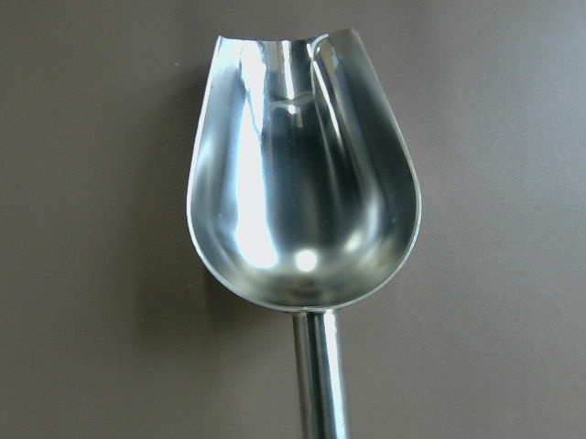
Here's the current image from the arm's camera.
(1) Tell me the distance between the camera and the spot at (316, 58).
Solution: About 8.4 in.
(2) Along the viewing direction, how far away is the spot at (466, 380)?
Solution: I'd estimate 8.2 in.
(3) Find the distance between the spot at (211, 315) and the camera.
Solution: The spot at (211, 315) sits about 8.3 in away.
(4) What's the camera depth reading for the spot at (300, 172)?
Solution: 7.8 in from the camera.
(5) Estimate the true distance between the spot at (211, 315) and the spot at (272, 369).
Solution: I get 1.6 in.
(6) Range to the spot at (381, 334)?
Solution: Somewhere near 8.3 in.
(7) What's the camera depth reading for the spot at (272, 369)?
Solution: Somewhere near 8.2 in.
(8) What is the depth value of the spot at (339, 230)?
Solution: 7.3 in, roughly.
